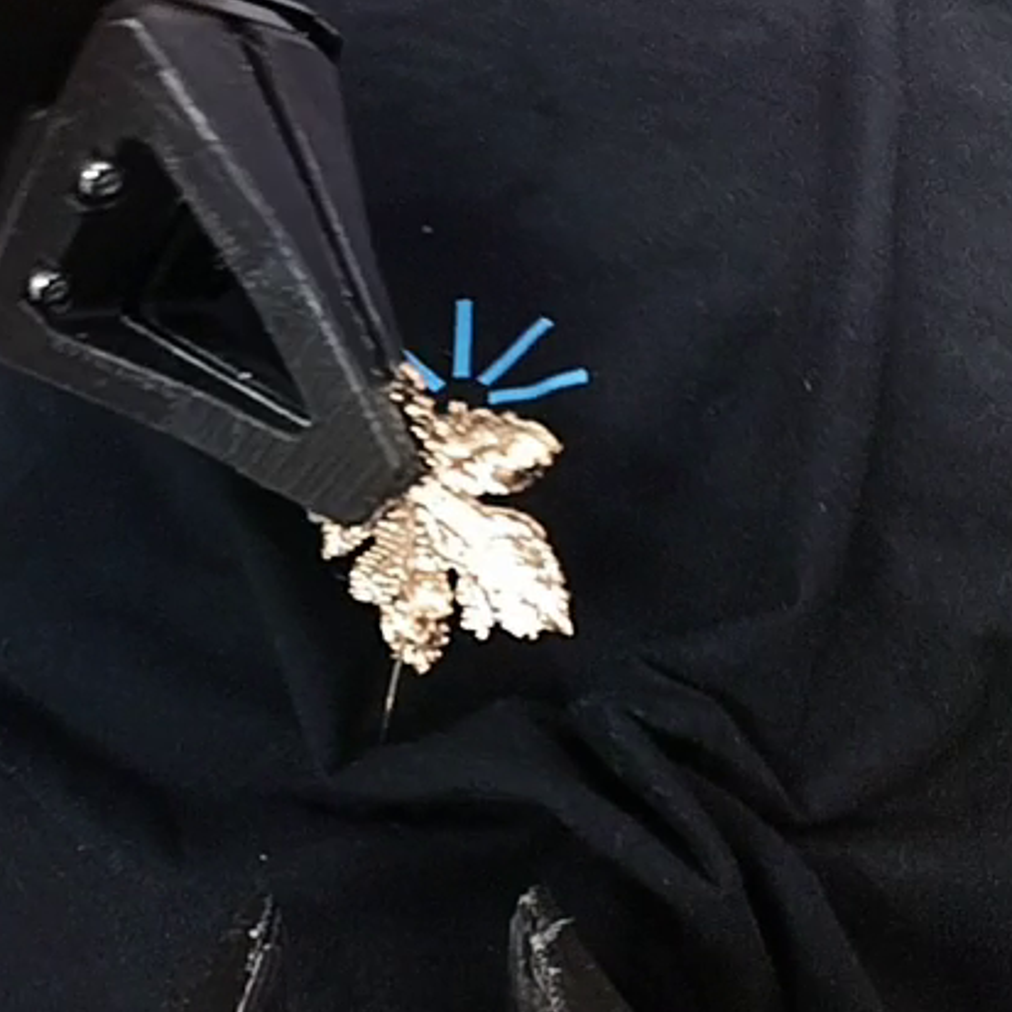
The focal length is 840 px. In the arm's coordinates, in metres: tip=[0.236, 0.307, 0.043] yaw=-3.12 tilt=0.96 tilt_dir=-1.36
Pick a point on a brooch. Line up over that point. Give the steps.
Brooch: at (459, 540)
Going straight down, the gripper lands at: (449, 919)
Offset right in the picture: about 0.011 m
Offset up in the picture: about 0.050 m
Picture right, in the arm's axes = (cos(yaw), sin(yaw)) = (cos(-3.12), sin(-3.12)) = (-1.000, -0.022)
Picture up, in the arm's axes = (-sin(yaw), cos(yaw)) = (0.022, -1.000)
Move = offset right * picture right + offset up * picture up = 0.011 * (-1.000, -0.022) + 0.050 * (0.022, -1.000) = (-0.010, -0.050) m
Target = tip + move = (0.236, 0.307) + (-0.010, -0.050) = (0.226, 0.257) m
Distance to move = sqrt((-0.010)^2 + (-0.050)^2) = 0.051 m
Already lined up (within 0.02 m)? 0.051 >= 0.02, so no
